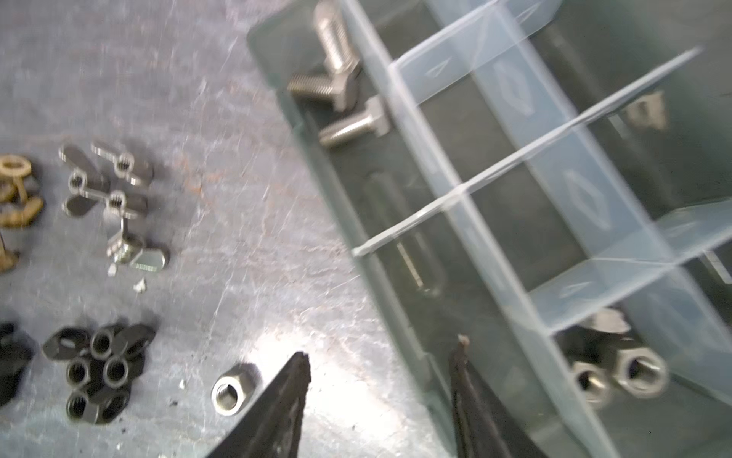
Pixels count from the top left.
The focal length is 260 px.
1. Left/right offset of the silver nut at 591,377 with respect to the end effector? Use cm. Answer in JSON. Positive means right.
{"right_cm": 13.1}
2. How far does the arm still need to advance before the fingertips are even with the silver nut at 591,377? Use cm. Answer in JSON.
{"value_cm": 3.8}
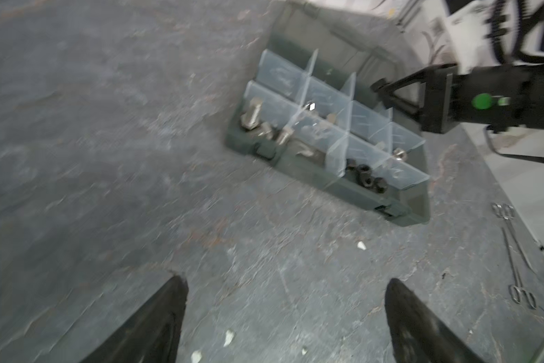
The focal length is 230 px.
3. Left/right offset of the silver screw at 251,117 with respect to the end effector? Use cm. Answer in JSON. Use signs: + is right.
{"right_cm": -4.2}
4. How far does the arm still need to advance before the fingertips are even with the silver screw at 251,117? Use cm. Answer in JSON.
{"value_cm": 22.7}
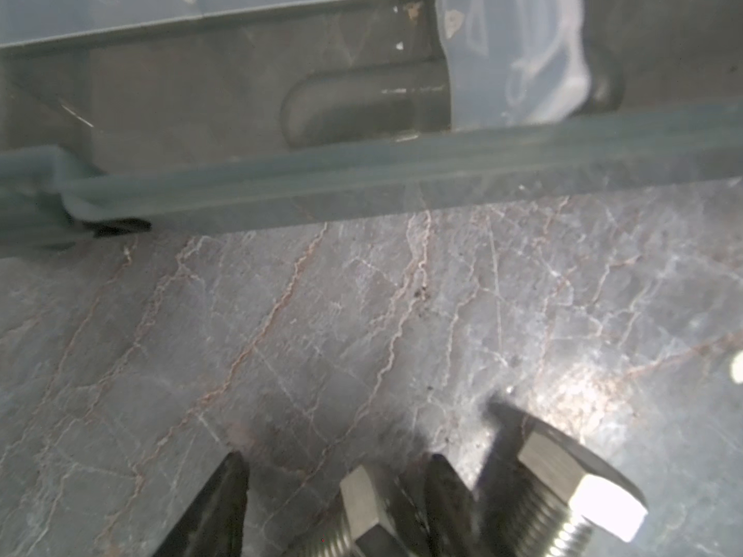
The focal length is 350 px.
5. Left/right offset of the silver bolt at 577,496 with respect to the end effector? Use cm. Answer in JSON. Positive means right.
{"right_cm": 5.5}
